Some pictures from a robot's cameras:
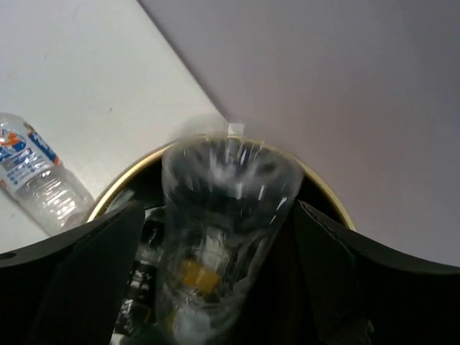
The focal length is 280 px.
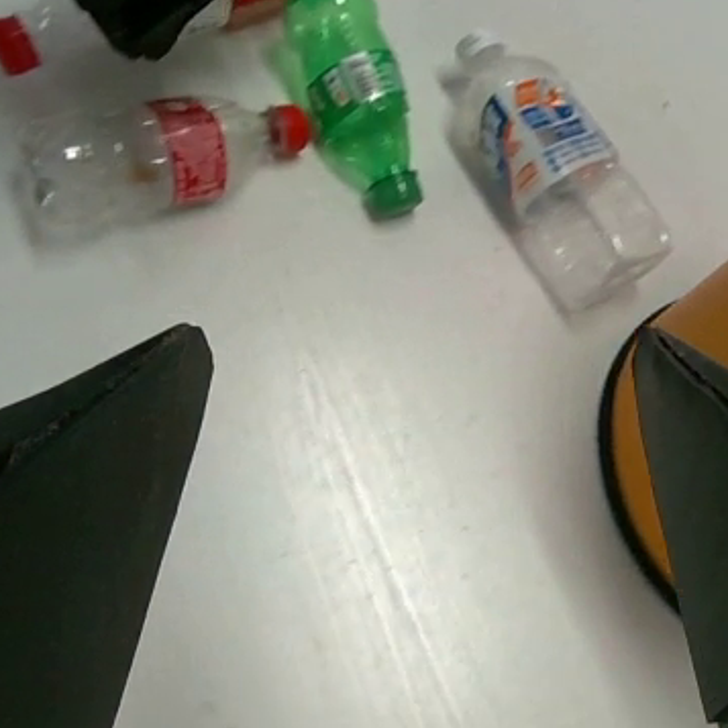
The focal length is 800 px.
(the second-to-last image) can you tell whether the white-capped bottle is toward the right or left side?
left
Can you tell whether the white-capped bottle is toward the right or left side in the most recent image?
right
